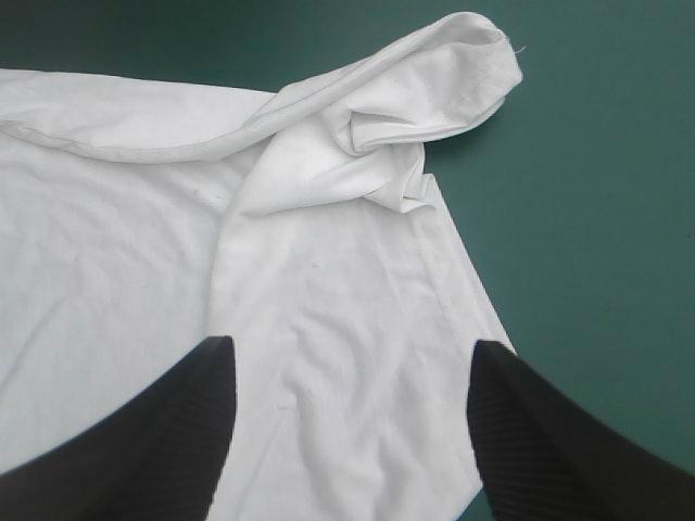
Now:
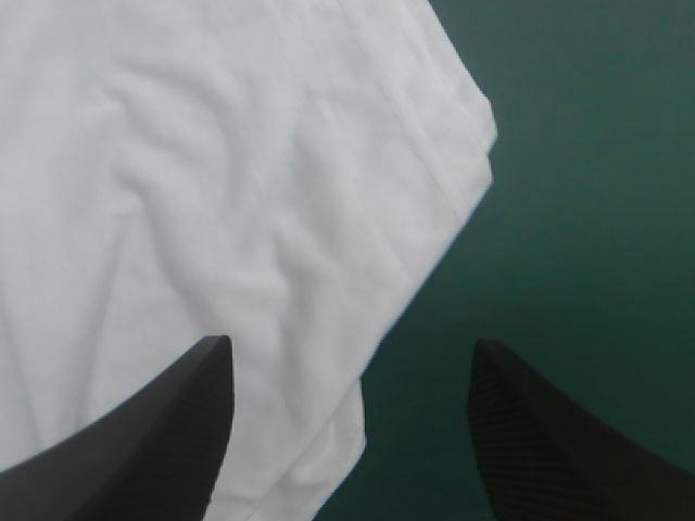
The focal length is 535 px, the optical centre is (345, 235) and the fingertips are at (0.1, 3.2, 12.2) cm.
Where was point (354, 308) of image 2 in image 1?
[429, 502]
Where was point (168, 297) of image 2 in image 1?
[301, 472]
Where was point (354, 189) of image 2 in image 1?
[437, 413]
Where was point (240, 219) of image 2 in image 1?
[358, 422]
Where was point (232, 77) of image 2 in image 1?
[367, 330]
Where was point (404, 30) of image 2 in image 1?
[474, 317]
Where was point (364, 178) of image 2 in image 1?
[444, 407]
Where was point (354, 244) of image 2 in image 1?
[434, 454]
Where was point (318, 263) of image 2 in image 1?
[409, 463]
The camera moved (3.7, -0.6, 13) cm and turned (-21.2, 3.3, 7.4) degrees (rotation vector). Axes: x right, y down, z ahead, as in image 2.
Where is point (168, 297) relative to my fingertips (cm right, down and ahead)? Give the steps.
In image 1: (301, 472)
Lens distortion: small
With the camera's turn undone = (301, 472) rotated by (21.2, -3.3, -7.4) degrees = (291, 266)
Parallax in x = 291 − 168 = 123 px
Pixels from centre = 291 − 345 = -54 px
Depth = (focal length × move right − pixels from centre × move ahead) ÷ parallax = (535 × 3.7 − (-54) × 13) ÷ 123 = (1979.5 − (-702)) ÷ 123 = 2681.5 ÷ 123 = 21.8 cm
Right of the camera = (x − centre x) × depth ÷ focal length = (168 − 345) × 21.8 ÷ 535 = -7.2 cm
Down from the camera = (y − centre y) × depth ÷ focal length = (297 − 235) × 21.8 ÷ 535 = 2.5 cm
From the fingertips = (right, down, depth) − fingertips = (-7.2, 2.5, 21.8) − (0.1, 3.2, 12.2) = (-7.3, -0.7, 9.6) cm
Between the fingers? no
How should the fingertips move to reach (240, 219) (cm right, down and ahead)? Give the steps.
In image 1: (358, 422)
Lens distortion: small
With the camera's turn undone = (358, 422) rotated by (21.2, -3.3, -7.4) degrees = (337, 216)
Parallax in x = 337 − 240 = 97 px
Pixels from centre = 337 − 345 = -8 px
Depth = (focal length × move right − pixels from centre × move ahead) ÷ parallax = (535 × 3.7 − (-8) × 13) ÷ 97 = (1979.5 − (-104)) ÷ 97 = 2083.5 ÷ 97 = 21.5 cm
Right of the camera = (x − centre x) × depth ÷ focal length = (240 − 345) × 21.5 ÷ 535 = -4.2 cm
Down from the camera = (y − centre y) × depth ÷ focal length = (219 − 235) × 21.5 ÷ 535 = -0.6 cm
From the fingertips = (right, down, depth) − fingertips = (-4.2, -0.6, 21.5) − (0.1, 3.2, 12.2) = (-4.3, -3.8, 9.3) cm
Between the fingers? no
